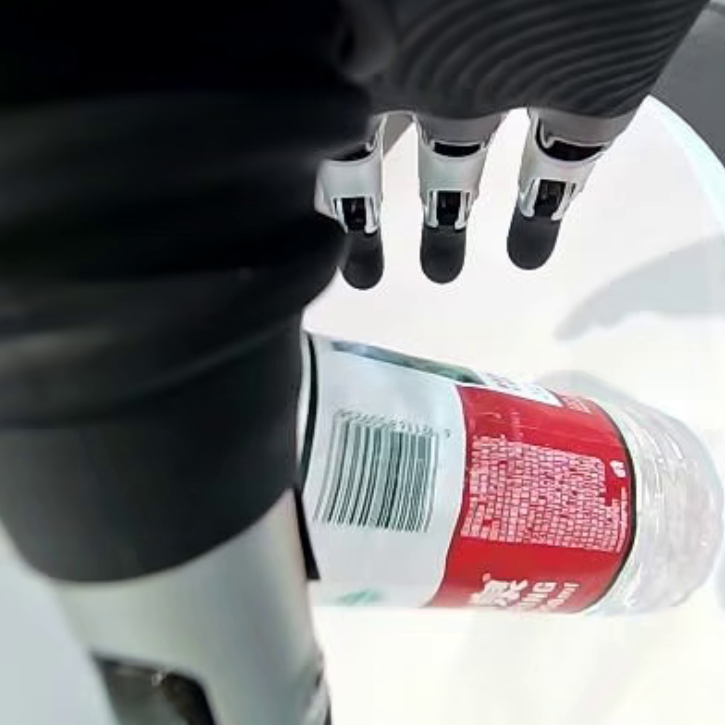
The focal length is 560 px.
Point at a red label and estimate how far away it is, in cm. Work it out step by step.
Location: (546, 522)
Edge pixels: (526, 610), (548, 406)
Span in pixels = √((548 - 526)² + (610 - 406)²) = 205 px
True span ≈ 5.5 cm
Distance = focal length × true span / span in pixels = 560 × 5.5 / 205 = 15.0 cm
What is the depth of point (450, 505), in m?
0.138
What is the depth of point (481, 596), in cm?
14.4
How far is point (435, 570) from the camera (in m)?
0.139
